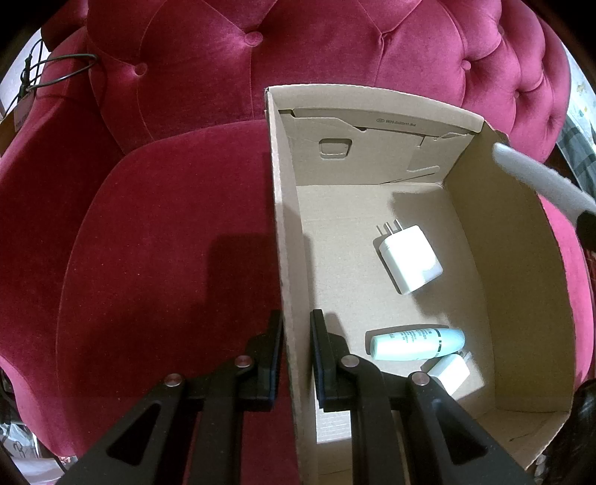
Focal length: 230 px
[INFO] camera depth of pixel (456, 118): 14.5 centimeters
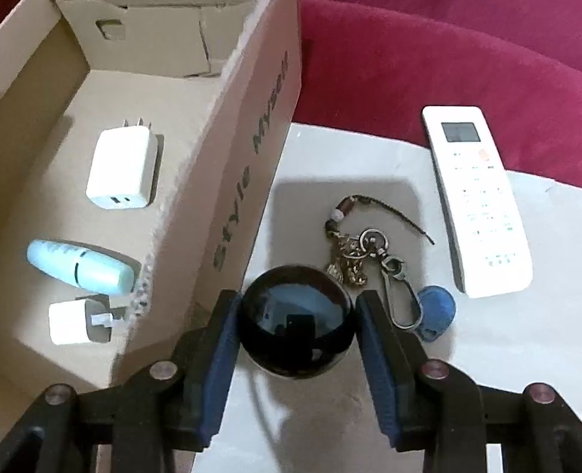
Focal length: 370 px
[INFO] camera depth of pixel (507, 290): 18.7 centimeters
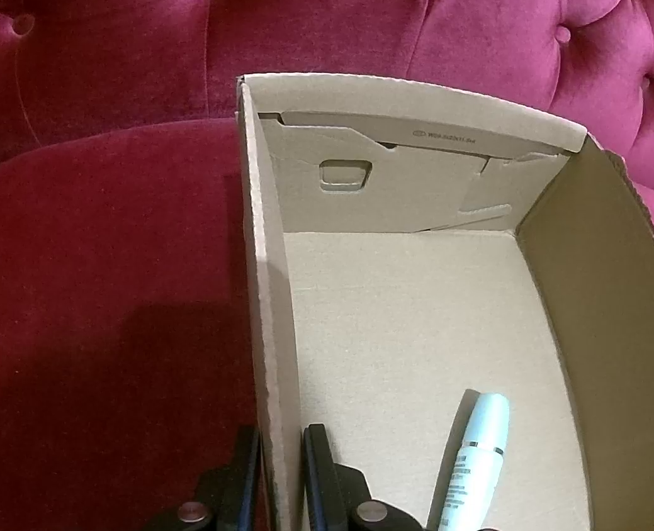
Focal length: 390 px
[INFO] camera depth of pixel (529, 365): 23.0 centimeters
